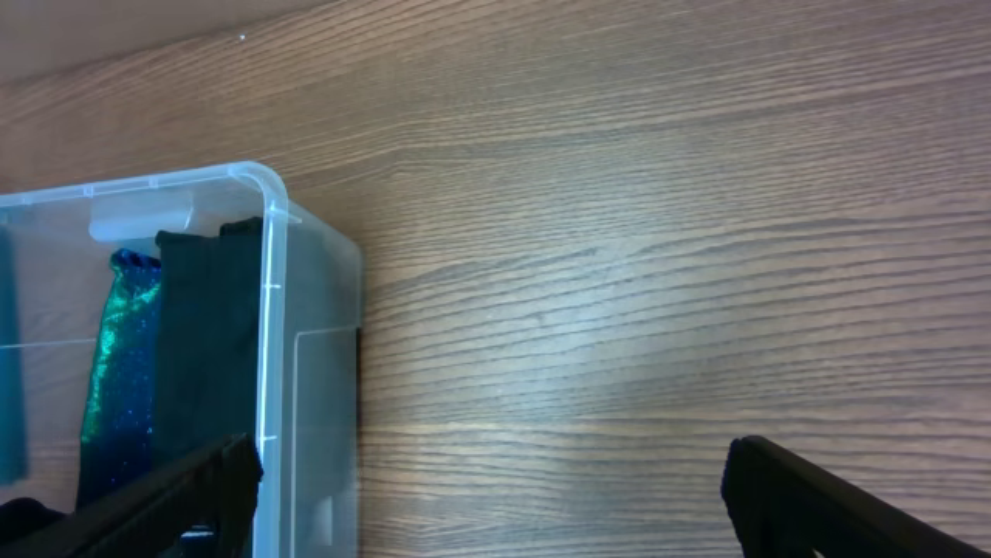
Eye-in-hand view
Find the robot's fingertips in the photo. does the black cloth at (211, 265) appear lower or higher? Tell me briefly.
In the photo, the black cloth at (211, 265) appears higher than the robot's fingertips.

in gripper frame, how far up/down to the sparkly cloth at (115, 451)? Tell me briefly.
Move the gripper 216 mm down.

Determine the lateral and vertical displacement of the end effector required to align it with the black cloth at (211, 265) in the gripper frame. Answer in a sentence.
It's 196 mm to the left and 66 mm down in the gripper's frame.

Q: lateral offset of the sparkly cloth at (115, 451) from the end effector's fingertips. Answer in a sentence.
Laterally, the sparkly cloth at (115, 451) lies away from the gripper tips by 297 mm to the left.

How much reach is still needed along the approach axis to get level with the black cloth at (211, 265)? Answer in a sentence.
The along-axis distance from the fingertips to the black cloth at (211, 265) works out to 245 mm.

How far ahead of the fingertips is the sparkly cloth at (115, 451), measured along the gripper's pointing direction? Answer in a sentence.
Along the gripper's pointing direction, the sparkly cloth at (115, 451) lies ahead of the fingertips by 225 mm.

